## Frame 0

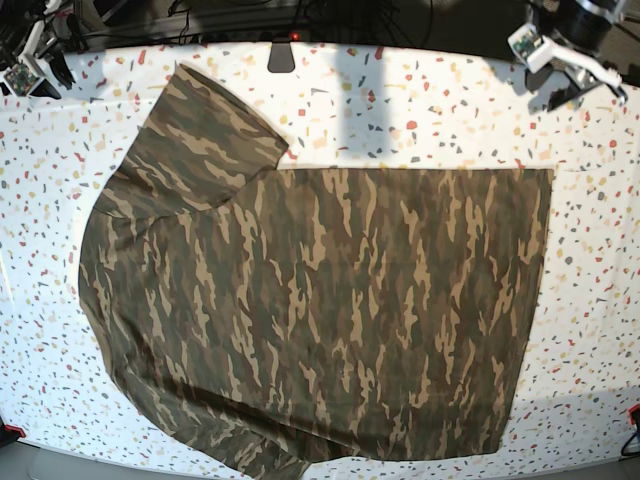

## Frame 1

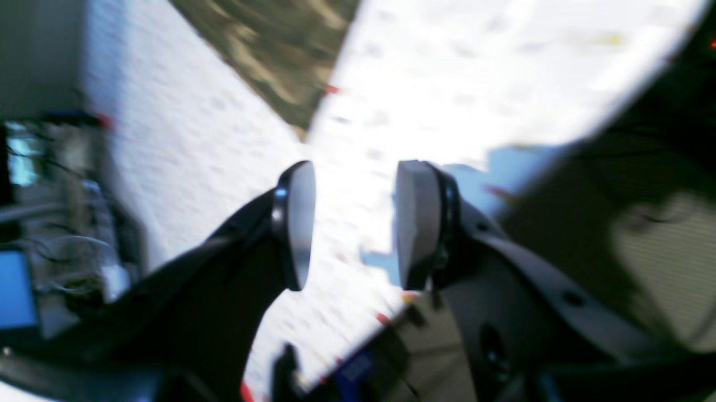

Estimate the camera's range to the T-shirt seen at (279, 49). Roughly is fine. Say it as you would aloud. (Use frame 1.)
twenty-six centimetres
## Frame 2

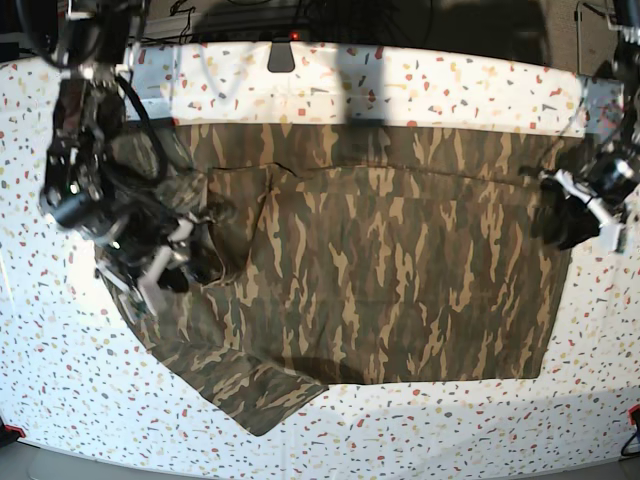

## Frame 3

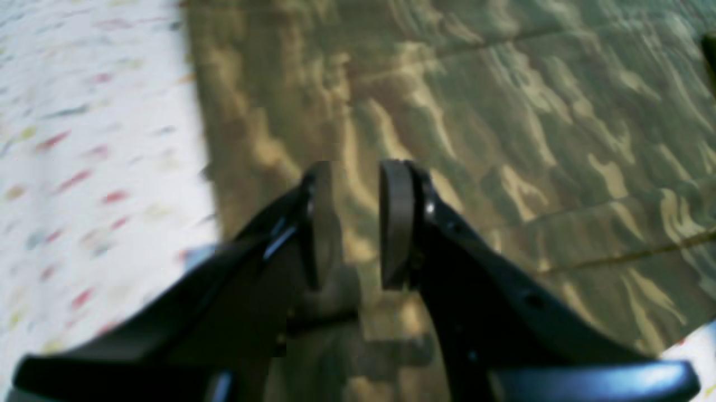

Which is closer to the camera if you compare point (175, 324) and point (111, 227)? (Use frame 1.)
point (175, 324)
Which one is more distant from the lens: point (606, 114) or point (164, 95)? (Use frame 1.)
point (164, 95)
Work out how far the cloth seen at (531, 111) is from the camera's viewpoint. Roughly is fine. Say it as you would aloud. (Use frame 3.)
twenty-three centimetres
